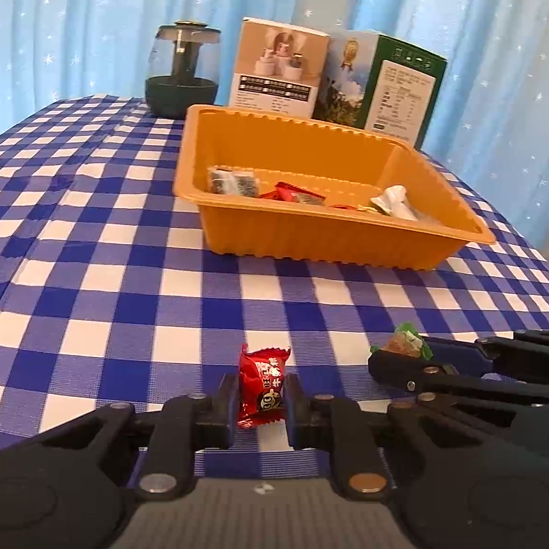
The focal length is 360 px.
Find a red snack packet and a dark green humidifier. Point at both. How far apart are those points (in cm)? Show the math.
Red snack packet: pixel (260, 370), depth: about 15.3 cm
Dark green humidifier: pixel (183, 69), depth: about 49.9 cm
Difference in the image plane: about 42.7 cm
Depth difference = 49.9 - 15.3 = 34.6 cm
Straight-line distance = sqrt(difference in the image plane^2 + depth difference^2) = sqrt(42.7^2 + 34.6^2) = 55.0 cm
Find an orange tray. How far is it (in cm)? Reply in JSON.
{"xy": [345, 164], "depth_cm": 41.0}
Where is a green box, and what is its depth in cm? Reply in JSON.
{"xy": [380, 84], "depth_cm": 41.9}
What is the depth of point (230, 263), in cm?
27.3
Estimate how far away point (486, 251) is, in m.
0.391
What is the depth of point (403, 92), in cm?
43.0
